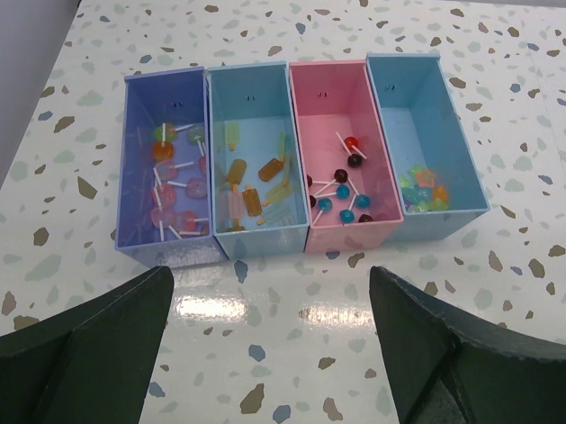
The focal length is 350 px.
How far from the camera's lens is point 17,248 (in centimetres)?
33.4

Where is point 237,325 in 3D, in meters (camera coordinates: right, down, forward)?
(-0.040, 0.099, 0.307)

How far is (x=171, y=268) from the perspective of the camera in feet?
1.072

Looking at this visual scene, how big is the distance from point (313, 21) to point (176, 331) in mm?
413

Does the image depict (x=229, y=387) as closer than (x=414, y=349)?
No

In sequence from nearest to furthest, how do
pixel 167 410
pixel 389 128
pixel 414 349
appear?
1. pixel 414 349
2. pixel 167 410
3. pixel 389 128

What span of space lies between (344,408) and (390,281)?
212mm

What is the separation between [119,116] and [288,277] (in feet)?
0.865

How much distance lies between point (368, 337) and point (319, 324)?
0.044 m

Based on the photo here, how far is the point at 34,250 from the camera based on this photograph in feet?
1.094

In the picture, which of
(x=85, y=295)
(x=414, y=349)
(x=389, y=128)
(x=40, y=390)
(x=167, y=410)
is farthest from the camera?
(x=389, y=128)

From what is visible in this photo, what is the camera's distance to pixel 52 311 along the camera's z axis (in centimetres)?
31.1

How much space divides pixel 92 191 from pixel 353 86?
0.287 metres

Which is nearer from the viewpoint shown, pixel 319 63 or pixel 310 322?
pixel 310 322

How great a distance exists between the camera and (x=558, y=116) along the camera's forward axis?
15.90 inches

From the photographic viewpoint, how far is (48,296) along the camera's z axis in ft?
1.037

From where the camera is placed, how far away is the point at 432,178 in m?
0.353

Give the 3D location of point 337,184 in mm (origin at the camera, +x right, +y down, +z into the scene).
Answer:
(56, -27, 356)

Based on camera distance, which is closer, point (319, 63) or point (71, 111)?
point (319, 63)

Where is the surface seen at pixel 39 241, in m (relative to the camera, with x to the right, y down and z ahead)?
(-0.234, 0.029, 0.337)

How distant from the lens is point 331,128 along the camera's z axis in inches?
15.26

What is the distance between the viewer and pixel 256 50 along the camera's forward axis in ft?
1.444

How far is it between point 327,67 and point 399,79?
8.4 centimetres
